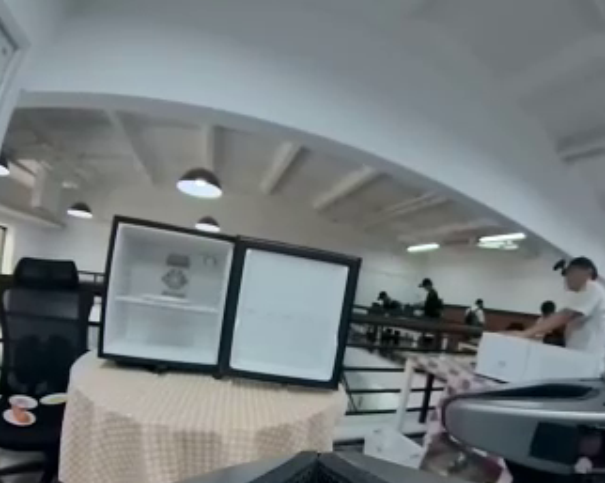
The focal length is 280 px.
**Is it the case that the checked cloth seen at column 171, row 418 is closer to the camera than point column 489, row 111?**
Yep

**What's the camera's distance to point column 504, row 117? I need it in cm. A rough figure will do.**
273 cm

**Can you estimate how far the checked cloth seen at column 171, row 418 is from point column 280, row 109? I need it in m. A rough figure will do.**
1.86 m

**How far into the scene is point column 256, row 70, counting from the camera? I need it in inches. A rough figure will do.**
74 in

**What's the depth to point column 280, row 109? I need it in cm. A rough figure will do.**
189 cm

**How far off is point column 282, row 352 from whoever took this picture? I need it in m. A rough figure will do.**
0.85 m

